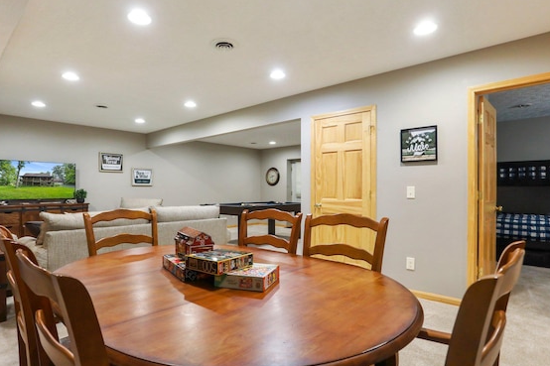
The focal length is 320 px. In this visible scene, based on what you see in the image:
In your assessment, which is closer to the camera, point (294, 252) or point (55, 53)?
point (294, 252)

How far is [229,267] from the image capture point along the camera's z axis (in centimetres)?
118

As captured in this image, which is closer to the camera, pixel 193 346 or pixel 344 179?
pixel 193 346

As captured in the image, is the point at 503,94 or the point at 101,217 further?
the point at 503,94

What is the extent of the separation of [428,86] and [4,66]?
4.42 meters

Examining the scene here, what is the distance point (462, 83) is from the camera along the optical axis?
311 cm

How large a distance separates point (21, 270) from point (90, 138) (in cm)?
674

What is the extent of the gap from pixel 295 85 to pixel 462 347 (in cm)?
377

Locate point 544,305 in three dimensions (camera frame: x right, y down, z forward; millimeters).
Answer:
(2514, 1145, 3085)

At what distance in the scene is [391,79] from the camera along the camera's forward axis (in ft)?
11.6

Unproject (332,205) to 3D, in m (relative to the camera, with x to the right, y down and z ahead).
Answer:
(0.69, 0.28, 3.94)

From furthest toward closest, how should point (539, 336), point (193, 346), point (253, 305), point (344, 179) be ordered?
point (344, 179), point (539, 336), point (253, 305), point (193, 346)

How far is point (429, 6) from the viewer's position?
2.29m

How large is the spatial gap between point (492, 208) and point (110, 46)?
164 inches

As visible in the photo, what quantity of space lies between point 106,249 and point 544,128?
711 cm

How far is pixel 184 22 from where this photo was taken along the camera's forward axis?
245 centimetres

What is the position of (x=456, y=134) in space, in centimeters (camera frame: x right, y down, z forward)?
(173, -46, 314)

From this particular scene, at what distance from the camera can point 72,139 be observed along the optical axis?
6.18 meters

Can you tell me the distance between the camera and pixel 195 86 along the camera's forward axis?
13.1 feet

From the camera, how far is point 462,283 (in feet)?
10.1

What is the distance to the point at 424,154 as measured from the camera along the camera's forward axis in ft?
10.8

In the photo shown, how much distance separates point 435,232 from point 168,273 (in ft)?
9.16

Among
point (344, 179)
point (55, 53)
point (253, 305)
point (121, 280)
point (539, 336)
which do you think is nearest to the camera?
point (253, 305)
